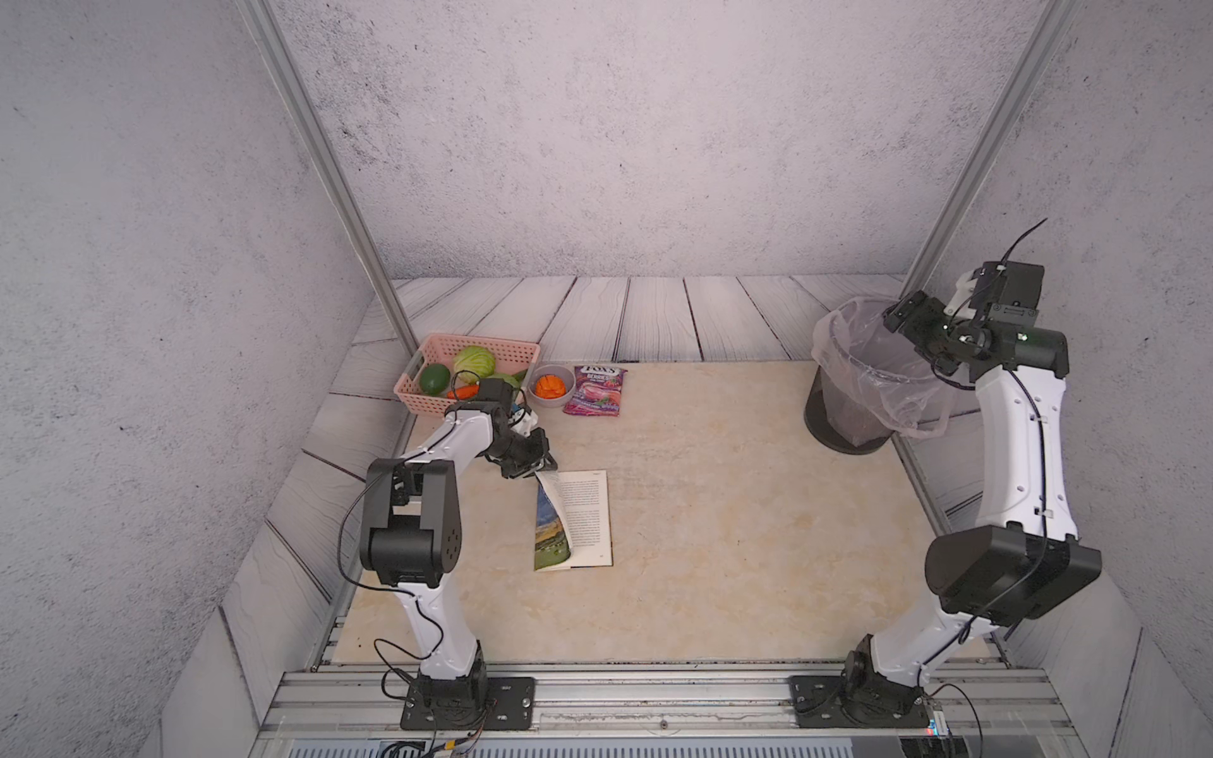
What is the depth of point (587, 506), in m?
0.96
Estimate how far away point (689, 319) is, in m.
1.17
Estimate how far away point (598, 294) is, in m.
1.12
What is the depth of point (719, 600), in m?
0.85
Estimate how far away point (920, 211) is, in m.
0.97
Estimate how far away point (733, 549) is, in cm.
91.7
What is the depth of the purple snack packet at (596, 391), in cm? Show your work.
Endpoints: (571, 386), (621, 396)
True size ≈ 12.4 cm
Size in the image = √((621 - 571)² + (396 - 386)²) = 51 px
Focal length ≈ 480 px
Depth = focal length × true size / size in the image = 480 × 12.4 / 51 = 116.7 cm
